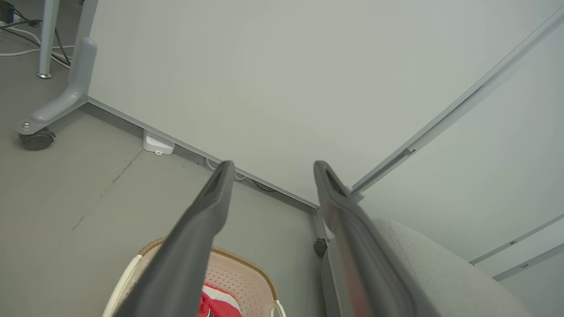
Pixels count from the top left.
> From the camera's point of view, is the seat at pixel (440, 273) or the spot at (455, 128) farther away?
spot at (455, 128)
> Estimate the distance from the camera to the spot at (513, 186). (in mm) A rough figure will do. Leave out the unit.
927
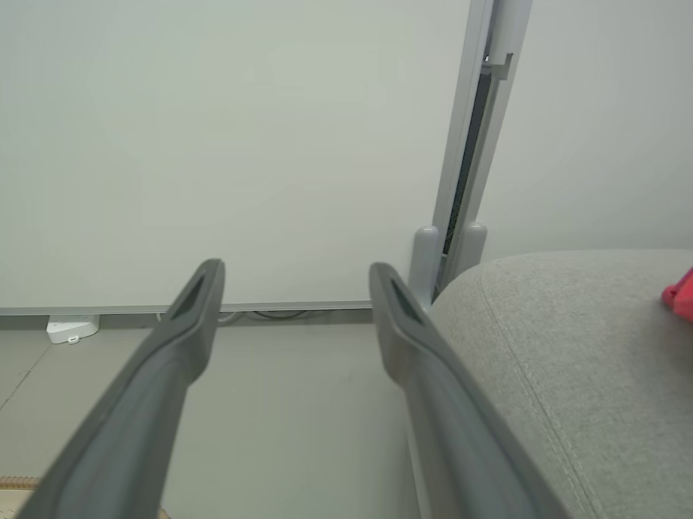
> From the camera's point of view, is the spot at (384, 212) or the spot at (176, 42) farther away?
spot at (384, 212)
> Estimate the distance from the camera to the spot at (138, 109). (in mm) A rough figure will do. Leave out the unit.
474
